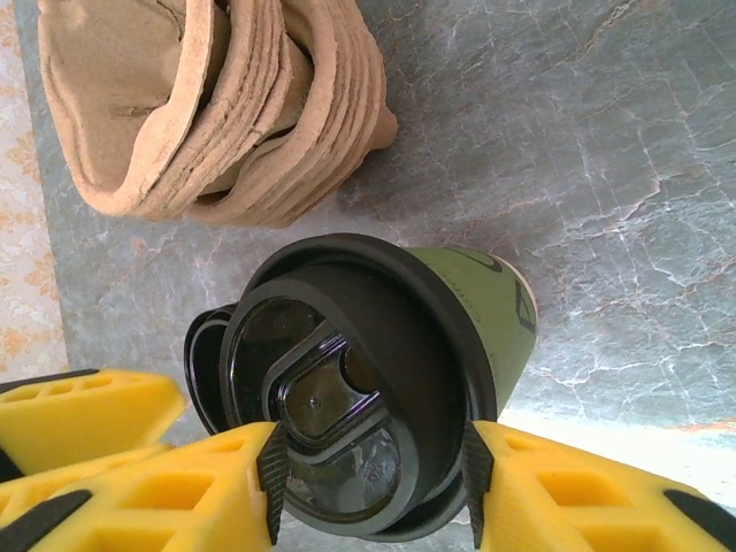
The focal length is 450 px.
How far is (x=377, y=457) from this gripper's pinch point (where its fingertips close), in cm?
2.1

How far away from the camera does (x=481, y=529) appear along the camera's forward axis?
0.265 feet

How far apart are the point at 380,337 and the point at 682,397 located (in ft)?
0.479

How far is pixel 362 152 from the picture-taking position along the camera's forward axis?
17.5cm

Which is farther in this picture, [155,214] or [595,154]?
[595,154]

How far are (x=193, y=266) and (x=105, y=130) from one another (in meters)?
0.176

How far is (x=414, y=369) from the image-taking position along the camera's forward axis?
101 millimetres

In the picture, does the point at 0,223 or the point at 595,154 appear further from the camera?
the point at 0,223

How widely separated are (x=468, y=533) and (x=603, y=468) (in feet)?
0.657

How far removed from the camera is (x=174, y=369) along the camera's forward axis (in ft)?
1.216

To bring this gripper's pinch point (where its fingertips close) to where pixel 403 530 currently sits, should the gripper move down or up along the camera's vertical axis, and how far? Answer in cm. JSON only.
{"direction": "down", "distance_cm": 3.4}

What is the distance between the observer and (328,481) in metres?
0.122

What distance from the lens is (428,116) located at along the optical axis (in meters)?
0.218

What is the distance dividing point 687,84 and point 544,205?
0.065 m

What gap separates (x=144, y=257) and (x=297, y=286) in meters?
0.313

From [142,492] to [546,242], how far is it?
0.579 feet

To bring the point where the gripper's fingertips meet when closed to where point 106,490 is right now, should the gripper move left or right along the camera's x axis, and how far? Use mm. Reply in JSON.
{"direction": "left", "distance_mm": 39}

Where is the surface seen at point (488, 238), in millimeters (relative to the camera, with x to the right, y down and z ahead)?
(54, -16, 210)

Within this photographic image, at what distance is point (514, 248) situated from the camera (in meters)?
0.204

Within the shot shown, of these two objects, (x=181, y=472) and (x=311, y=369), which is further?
(x=311, y=369)

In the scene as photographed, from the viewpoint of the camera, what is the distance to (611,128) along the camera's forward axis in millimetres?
177

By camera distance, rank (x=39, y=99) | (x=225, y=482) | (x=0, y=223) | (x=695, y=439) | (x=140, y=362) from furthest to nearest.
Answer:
(x=0, y=223) > (x=39, y=99) > (x=140, y=362) > (x=695, y=439) > (x=225, y=482)

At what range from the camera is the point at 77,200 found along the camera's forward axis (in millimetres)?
423

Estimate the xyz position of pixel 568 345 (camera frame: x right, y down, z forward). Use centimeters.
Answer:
(8.6, 3.2, 19.7)

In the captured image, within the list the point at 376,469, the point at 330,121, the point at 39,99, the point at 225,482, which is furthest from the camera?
the point at 39,99

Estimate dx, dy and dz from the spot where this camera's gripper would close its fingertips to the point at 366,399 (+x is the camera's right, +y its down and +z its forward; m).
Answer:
(-0.002, -0.003, 0.020)

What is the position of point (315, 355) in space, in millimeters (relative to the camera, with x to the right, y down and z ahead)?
(-15, 22, 120)
